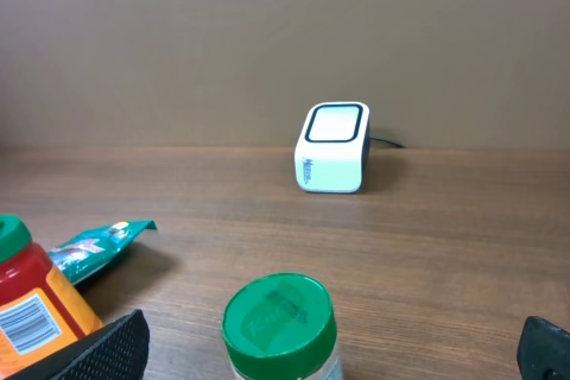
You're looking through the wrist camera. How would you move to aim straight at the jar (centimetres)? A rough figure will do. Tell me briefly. Move 3 centimeters left and 9 centimeters down.
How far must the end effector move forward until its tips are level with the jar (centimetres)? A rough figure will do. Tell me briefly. 8 centimeters more.
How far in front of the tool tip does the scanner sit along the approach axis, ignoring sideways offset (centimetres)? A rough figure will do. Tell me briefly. About 41 centimeters along the axis.
